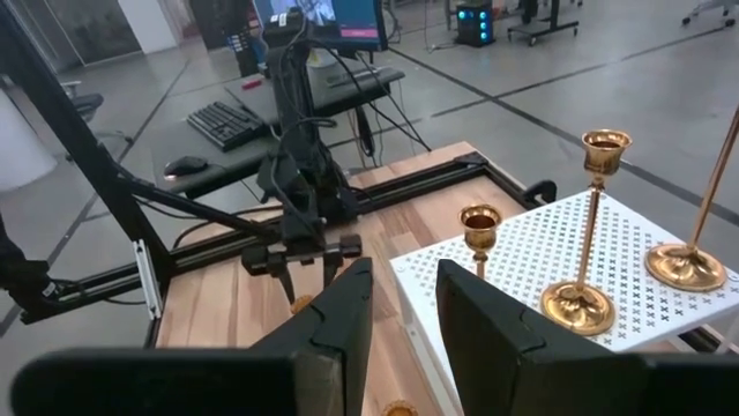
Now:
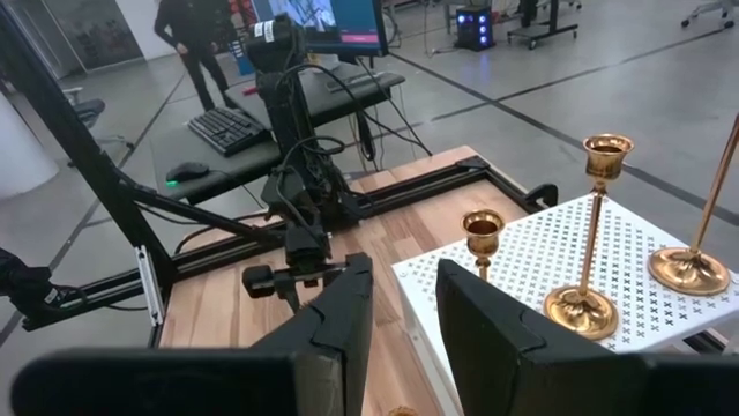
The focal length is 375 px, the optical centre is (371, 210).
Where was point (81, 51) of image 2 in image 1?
[79, 45]
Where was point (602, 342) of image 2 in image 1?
[598, 338]
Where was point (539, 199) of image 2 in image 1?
[538, 195]
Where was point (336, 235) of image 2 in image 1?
[334, 229]
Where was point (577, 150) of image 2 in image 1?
[576, 147]
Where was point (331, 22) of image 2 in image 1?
[330, 16]
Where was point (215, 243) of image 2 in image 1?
[213, 237]
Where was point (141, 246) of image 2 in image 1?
[139, 240]
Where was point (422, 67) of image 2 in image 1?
[421, 63]
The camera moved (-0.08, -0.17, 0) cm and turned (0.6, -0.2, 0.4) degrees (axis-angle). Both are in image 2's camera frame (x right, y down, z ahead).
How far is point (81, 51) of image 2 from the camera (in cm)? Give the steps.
In image 1: (79, 45)
Lens distortion: small
With the camera's turn undone = (79, 45) rotated by (-0.6, 0.2, -0.4) degrees = (81, 52)
Shift in y = 52 − 51 = 1 px, too small to triangulate
Depth ≈ 523.7 cm
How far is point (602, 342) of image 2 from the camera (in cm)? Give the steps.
In image 1: (598, 338)
Lens distortion: small
With the camera's turn undone = (598, 338) rotated by (-0.6, 0.2, -0.4) degrees = (602, 341)
Shift in y = 341 − 342 = -1 px, too small to triangulate
Depth ≈ 35.6 cm
